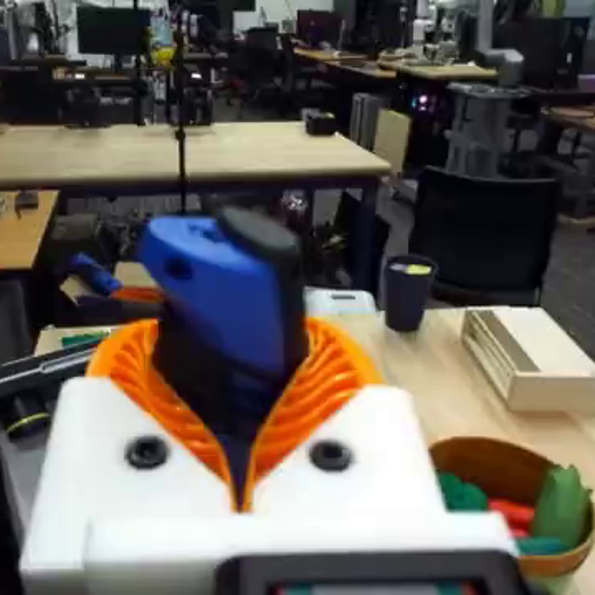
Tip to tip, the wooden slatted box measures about 19.9 centimetres.
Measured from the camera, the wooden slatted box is 76.8 centimetres away.
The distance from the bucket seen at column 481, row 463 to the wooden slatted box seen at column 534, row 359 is 26.4 centimetres.
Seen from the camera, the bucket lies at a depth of 56.6 centimetres.
